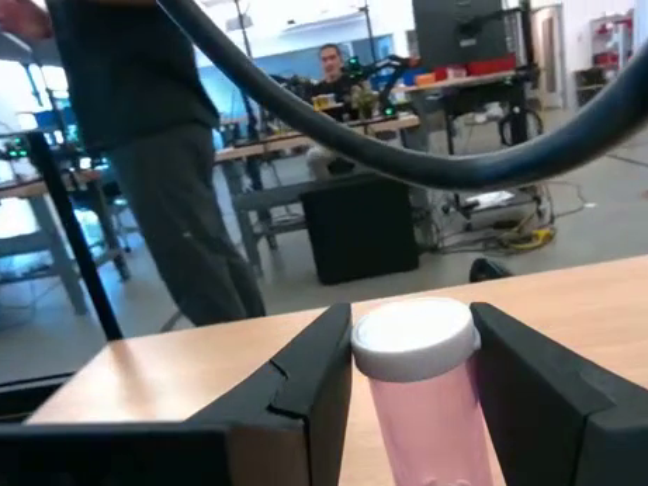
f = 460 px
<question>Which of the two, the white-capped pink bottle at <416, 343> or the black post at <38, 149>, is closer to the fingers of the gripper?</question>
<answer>white-capped pink bottle</answer>
